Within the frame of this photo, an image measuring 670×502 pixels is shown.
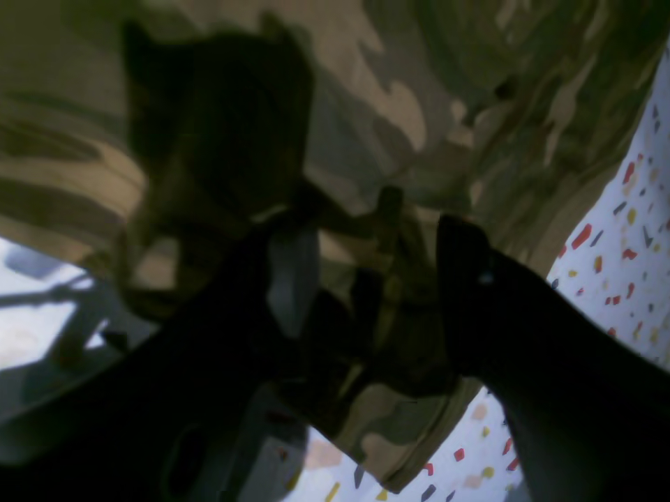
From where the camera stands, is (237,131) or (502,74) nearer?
(237,131)

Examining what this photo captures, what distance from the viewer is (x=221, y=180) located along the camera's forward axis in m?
0.12

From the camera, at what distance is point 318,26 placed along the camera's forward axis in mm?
123

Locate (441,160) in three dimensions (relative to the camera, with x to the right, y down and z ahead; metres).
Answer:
(0.045, -0.038, 0.159)

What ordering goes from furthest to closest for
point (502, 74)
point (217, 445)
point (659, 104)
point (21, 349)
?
point (659, 104) → point (502, 74) → point (21, 349) → point (217, 445)

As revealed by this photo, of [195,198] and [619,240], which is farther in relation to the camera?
[619,240]

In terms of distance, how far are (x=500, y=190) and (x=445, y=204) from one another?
0.04 meters

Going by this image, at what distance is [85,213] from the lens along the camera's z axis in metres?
0.11

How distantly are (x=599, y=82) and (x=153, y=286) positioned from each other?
0.23m

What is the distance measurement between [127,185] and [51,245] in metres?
0.02

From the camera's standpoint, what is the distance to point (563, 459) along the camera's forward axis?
0.06 m

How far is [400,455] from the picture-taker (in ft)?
0.57

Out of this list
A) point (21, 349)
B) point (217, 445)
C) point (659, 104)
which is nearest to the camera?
point (217, 445)

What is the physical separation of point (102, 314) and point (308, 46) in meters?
0.10

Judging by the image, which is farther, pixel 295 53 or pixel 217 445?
pixel 295 53

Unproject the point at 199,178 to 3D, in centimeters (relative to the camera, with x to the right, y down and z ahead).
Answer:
(-3.9, -2.1, 11.7)

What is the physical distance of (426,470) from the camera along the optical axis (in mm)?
199

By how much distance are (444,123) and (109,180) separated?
120mm

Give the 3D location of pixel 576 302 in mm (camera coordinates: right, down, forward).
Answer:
(160, 34, 238)

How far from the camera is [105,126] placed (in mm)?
106

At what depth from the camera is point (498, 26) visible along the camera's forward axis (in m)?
0.16

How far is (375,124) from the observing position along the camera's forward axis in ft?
0.46

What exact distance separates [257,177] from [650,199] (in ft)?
0.95
